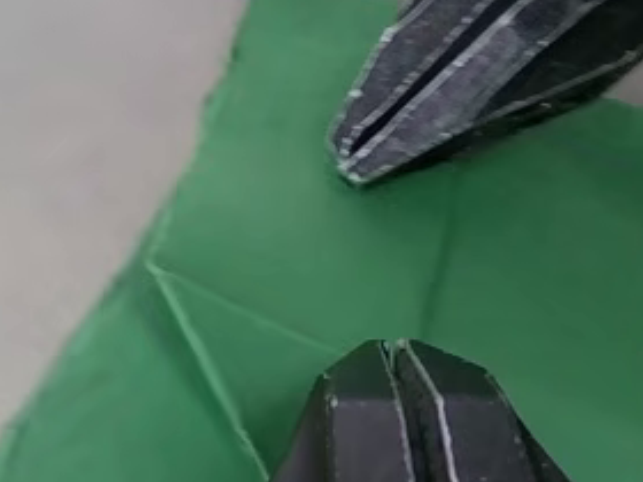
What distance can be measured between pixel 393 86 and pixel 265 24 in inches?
1.38

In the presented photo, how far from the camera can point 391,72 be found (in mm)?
117

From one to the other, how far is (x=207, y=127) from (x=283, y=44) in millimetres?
21

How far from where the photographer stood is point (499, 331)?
0.377 feet

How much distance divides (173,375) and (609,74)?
65 mm

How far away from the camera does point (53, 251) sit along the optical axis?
113 mm

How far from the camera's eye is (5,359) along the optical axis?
0.335 feet

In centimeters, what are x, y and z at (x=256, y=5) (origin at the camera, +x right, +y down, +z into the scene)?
(-1.0, -3.7, 14.5)

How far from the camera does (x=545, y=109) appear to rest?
11.7 cm

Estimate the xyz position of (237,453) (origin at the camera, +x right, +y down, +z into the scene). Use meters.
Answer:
(-0.009, 0.022, 0.093)

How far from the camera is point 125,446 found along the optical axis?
93 millimetres

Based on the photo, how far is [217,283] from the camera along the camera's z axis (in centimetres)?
10.9

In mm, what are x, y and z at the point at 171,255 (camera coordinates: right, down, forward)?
(-18, 2, 111)

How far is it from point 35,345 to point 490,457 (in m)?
0.06

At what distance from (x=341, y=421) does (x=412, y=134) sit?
0.05m

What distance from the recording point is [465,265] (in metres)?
0.12

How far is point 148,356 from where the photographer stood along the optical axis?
10.0 cm
